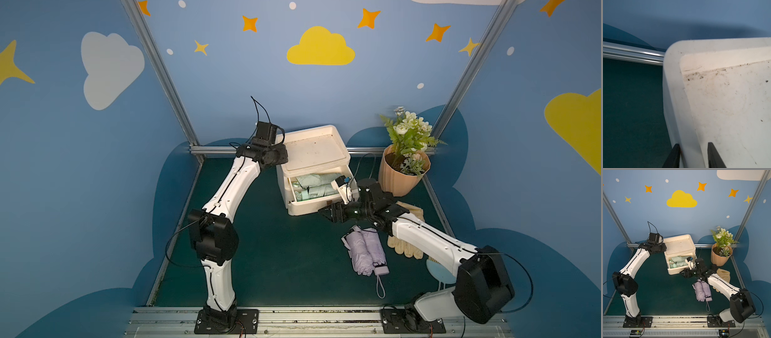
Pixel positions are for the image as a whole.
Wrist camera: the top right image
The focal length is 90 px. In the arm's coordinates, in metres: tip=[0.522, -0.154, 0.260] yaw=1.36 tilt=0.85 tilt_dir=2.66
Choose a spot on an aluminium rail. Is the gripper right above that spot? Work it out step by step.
Aluminium rail: at (612, 53)
Spot straight below the gripper: (694, 142)
Error right in the image ~ -0.187 m
Error up in the image ~ 0.190 m
Image right, in the arm's axes = (cos(yaw), sin(yaw)) = (cos(1.36), sin(1.36)) = (0.209, 0.978)
Image up, in the arm's axes = (-sin(yaw), cos(yaw)) = (-0.978, 0.209)
Move = error right * image right + error up * image up = -0.187 * (0.209, 0.978) + 0.190 * (-0.978, 0.209) = (-0.225, -0.143) m
Target = tip + move = (0.522, -0.154) + (-0.225, -0.143) = (0.297, -0.297) m
Length of the move = sqrt((-0.225)**2 + (-0.143)**2) = 0.267 m
Lined up (within 0.02 m)? 0.267 >= 0.02, so no
